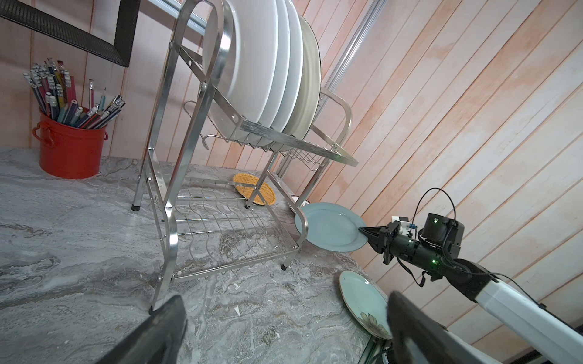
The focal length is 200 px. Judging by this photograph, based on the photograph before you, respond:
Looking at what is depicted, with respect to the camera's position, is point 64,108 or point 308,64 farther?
point 64,108

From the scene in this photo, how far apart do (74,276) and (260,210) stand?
47.1cm

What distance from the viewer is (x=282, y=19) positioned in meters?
0.22

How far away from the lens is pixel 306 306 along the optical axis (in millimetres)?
506

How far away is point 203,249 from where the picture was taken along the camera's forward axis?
1.547 feet

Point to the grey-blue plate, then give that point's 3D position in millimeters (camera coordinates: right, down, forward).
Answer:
(328, 227), at (134, 116, 642)

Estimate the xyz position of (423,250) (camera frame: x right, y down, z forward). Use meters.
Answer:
(0.327, 0.139, 0.484)

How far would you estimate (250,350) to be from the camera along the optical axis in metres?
0.36

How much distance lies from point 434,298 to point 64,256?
0.99m

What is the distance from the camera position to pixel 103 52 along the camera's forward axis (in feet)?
1.14

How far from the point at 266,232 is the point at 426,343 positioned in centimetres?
59.3

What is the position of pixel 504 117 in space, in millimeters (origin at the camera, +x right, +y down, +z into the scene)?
(665, -201, 619)

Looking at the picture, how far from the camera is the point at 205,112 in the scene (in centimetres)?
25.1

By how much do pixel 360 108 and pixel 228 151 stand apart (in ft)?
1.92

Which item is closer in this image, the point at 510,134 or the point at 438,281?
the point at 510,134

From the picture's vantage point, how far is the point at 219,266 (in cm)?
46.0

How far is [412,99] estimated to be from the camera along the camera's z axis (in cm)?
76.3

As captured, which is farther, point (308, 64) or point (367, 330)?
point (367, 330)
